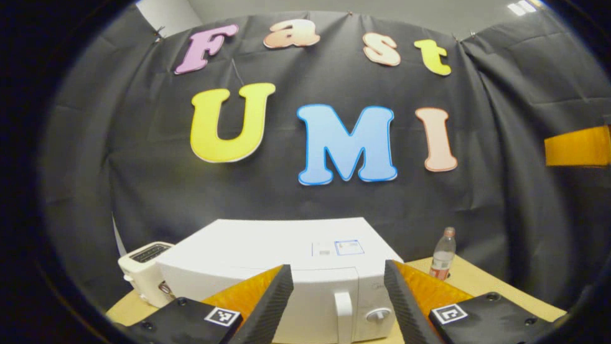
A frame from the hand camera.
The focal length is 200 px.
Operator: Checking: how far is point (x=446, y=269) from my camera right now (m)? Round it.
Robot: 0.39
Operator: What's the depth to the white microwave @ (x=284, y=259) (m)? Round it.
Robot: 0.30
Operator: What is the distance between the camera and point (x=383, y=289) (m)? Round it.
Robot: 0.22
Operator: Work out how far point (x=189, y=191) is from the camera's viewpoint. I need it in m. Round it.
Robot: 0.64
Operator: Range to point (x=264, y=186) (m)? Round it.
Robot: 0.66
